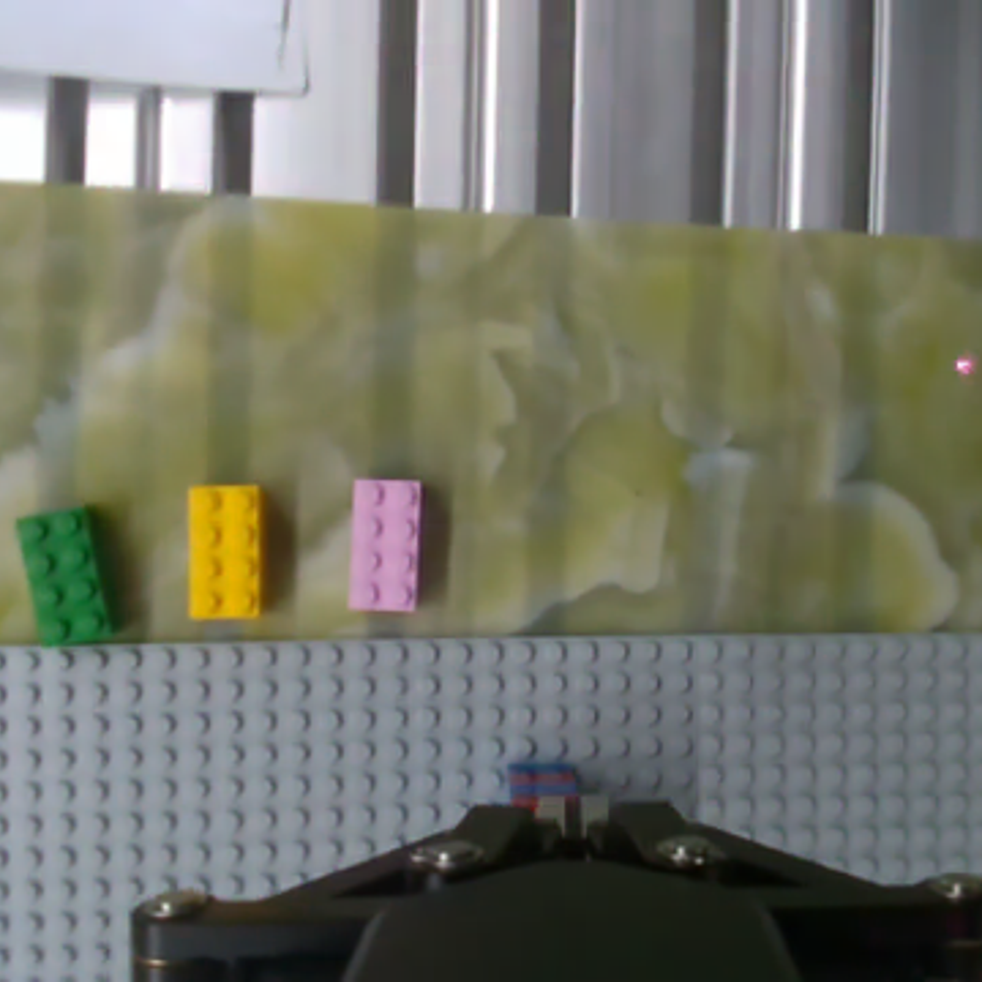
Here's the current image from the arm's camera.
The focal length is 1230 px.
Looking through the camera, the green brick @ (69, 590) is about 0.290 meters away.
Looking through the camera, the pink brick @ (388, 500) is about 0.298 meters away.
Looking through the camera, the yellow brick @ (225, 508) is about 0.294 meters away.
The span of the green brick @ (69, 590) from edge to edge is 0.015 meters.
The real-world width of the pink brick @ (388, 500) is close to 0.016 meters.
